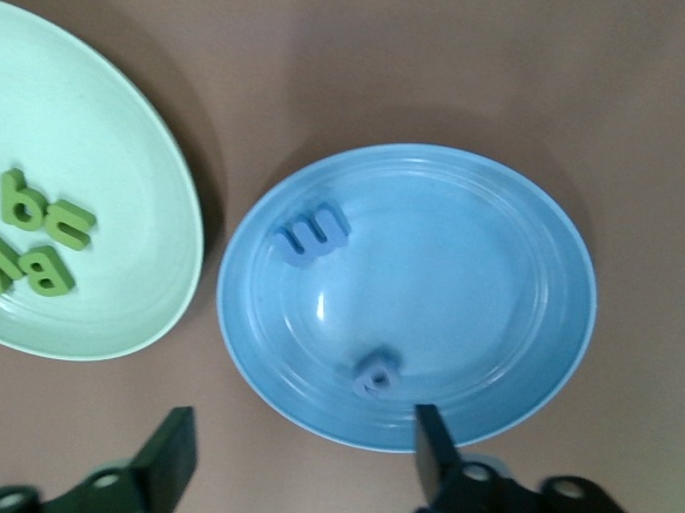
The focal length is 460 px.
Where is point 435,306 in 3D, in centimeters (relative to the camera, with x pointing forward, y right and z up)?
(26.2, 5.3, -2.9)

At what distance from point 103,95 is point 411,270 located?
0.181m

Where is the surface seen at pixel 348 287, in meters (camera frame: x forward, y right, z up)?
(0.261, 0.003, -0.017)

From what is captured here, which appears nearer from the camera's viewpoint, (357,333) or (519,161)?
(519,161)

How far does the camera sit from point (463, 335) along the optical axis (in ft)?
0.878

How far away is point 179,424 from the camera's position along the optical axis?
138 mm

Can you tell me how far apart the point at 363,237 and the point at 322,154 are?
50 millimetres

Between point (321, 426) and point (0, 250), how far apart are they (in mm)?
217

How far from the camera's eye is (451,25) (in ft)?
0.648

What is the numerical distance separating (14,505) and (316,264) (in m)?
0.175

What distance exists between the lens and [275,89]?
0.710 feet

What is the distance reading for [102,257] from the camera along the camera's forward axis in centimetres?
26.7

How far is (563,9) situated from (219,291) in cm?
20.6

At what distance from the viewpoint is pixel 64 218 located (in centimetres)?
25.0

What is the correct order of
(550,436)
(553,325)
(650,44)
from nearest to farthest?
1. (650,44)
2. (553,325)
3. (550,436)

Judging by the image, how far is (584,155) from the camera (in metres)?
0.219

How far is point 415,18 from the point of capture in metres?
0.197

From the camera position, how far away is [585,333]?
0.750 feet

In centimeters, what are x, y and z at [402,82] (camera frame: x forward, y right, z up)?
(21.0, 2.8, 8.1)

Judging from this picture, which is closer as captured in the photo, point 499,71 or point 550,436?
point 499,71

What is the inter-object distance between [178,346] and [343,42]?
0.216 meters

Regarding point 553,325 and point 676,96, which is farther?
point 553,325

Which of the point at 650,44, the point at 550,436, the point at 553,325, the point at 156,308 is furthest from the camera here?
the point at 550,436
